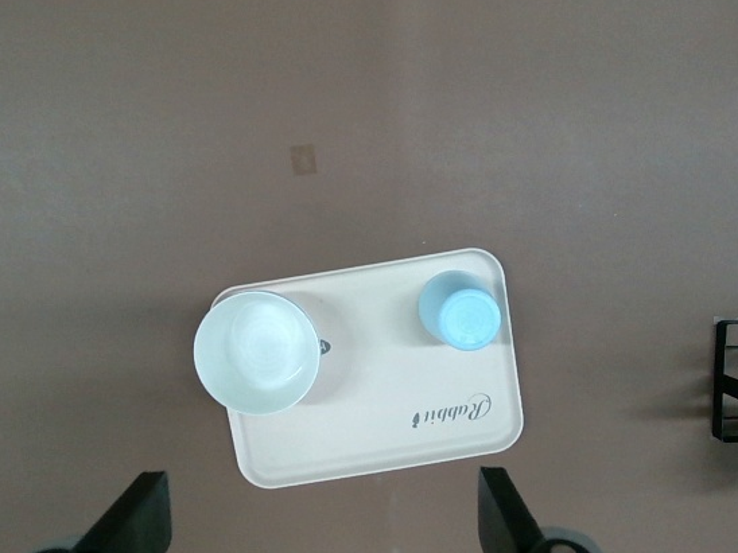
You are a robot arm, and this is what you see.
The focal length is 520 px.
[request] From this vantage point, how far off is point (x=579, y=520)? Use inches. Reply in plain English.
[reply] From the viewpoint of this photo, point (x=579, y=520) is 22.5 in away.
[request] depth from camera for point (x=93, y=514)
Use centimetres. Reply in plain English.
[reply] Point (x=93, y=514) appears at a camera distance of 55.9 cm.
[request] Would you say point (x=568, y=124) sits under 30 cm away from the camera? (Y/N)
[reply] N
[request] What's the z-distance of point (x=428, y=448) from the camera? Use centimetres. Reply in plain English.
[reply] From the viewpoint of this photo, point (x=428, y=448) is 55.9 cm away.
